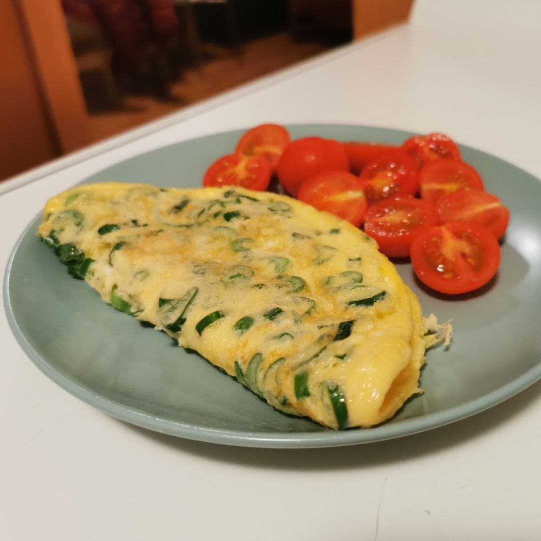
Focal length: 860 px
Teleop here, how wide is the halved cherry tomato located at (455, 256) so I can set the jaws?
Answer: Looks like 1.5 inches.
What is the length of the green onion piece located at (338, 404) at its widest or tallest, whichever is longer?
Answer: Looks like 0.6 inches.
Estimate the distance from the camera to the halved cherry tomato located at (455, 256).
Answer: Its depth is about 14.0 inches.
which is deeper the green onion piece located at (338, 404) or the omelette located at (252, 292)
Answer: I'd go with the omelette.
